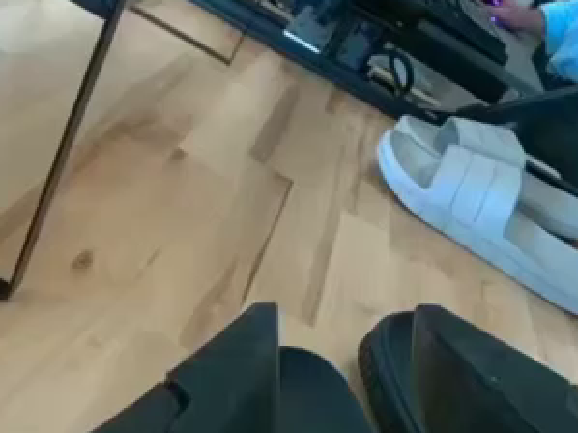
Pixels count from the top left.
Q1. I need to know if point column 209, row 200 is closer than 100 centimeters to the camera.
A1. yes

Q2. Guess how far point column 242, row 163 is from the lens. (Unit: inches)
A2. Measured from the camera, point column 242, row 163 is 18.1 inches away.

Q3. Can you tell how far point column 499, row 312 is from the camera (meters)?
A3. In this image, the depth of point column 499, row 312 is roughly 0.483 meters.

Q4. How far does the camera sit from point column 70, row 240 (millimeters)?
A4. The camera sees point column 70, row 240 at a depth of 322 millimeters.

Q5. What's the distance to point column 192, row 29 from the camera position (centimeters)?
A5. Point column 192, row 29 has a depth from the camera of 60.3 centimeters.

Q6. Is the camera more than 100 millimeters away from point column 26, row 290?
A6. yes

